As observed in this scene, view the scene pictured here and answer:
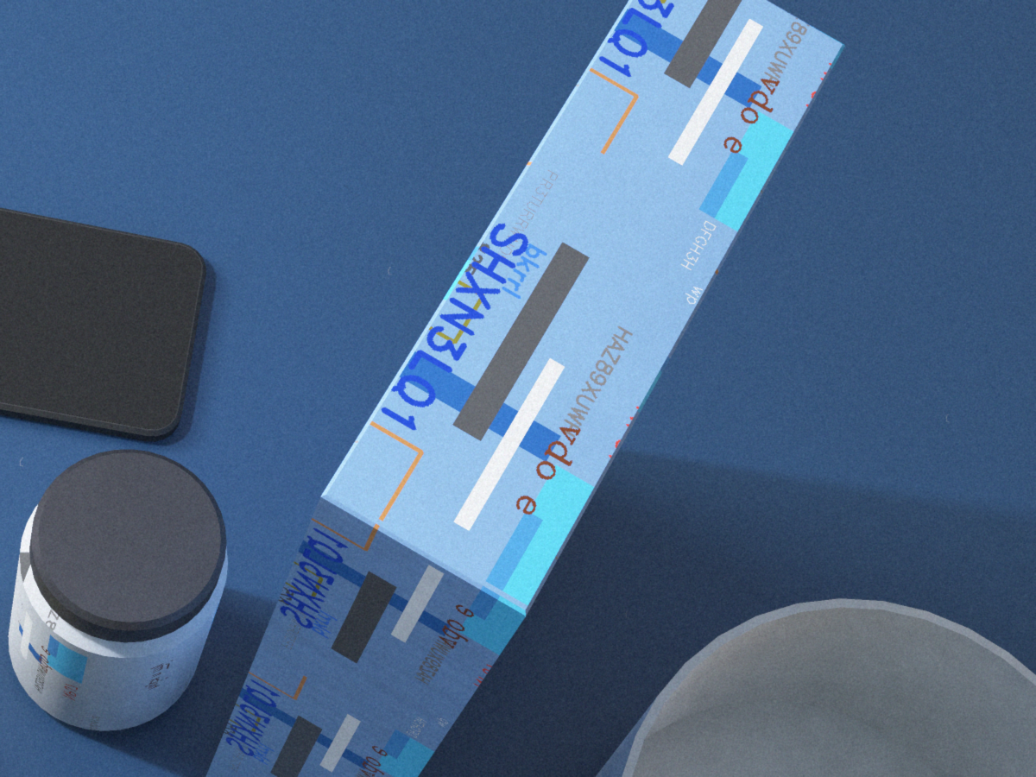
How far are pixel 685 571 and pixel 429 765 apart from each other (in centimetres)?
12.1

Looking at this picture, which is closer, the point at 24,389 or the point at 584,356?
the point at 584,356

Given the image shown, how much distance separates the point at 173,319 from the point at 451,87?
15.1cm

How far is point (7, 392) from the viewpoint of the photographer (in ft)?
2.94

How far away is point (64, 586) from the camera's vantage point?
2.540ft

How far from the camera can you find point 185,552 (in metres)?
0.79

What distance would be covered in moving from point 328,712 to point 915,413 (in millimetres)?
363

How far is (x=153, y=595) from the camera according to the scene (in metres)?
0.78

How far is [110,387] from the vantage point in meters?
0.91

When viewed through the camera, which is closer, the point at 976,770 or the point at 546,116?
the point at 976,770

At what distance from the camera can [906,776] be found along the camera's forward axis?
91.6 cm

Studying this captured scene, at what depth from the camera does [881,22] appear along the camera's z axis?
3.455 feet

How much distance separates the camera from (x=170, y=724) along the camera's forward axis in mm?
870

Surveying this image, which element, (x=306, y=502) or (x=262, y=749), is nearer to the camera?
(x=262, y=749)

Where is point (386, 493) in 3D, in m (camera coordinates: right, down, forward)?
(-0.029, 0.023, 0.584)

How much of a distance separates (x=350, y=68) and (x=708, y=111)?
1.200 ft

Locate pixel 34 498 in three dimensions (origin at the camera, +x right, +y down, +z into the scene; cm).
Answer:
(-16.5, 3.8, 89.2)
